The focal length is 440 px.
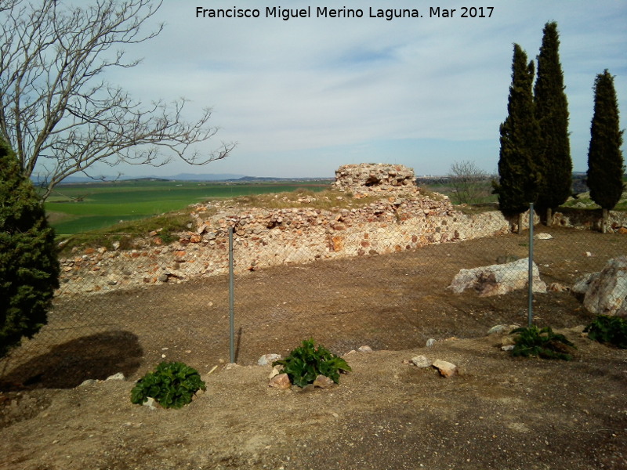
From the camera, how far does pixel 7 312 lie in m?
4.05

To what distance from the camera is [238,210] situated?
42.7 ft

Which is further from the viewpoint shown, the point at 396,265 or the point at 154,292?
the point at 396,265

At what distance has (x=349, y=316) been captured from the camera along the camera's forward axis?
793cm

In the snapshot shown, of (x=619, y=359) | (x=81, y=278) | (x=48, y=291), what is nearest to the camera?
(x=48, y=291)

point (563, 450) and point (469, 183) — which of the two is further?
point (469, 183)

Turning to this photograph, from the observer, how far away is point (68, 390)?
4.78m

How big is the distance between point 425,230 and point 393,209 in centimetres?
161

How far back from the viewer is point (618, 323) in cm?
582

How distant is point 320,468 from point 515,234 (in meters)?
18.1

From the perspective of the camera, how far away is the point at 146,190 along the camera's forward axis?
208 feet

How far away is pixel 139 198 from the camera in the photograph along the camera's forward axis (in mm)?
44750

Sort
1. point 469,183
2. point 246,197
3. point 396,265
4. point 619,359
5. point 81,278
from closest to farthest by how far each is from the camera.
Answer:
point 619,359 < point 81,278 < point 396,265 < point 246,197 < point 469,183

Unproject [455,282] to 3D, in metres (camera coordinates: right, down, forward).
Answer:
(3.12, 1.04, 9.69)

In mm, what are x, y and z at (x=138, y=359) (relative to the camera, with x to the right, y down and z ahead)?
(-2568, 1833, 6465)

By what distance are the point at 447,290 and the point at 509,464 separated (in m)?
6.58

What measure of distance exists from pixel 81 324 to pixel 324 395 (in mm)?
5589

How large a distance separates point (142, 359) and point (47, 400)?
201 cm

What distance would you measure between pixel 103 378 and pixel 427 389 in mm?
4176

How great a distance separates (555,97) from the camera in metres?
19.0

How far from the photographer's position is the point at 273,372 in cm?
493

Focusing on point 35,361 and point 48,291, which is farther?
point 35,361

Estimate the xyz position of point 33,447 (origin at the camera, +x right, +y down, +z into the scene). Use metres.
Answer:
(-2.23, 1.70, 3.51)
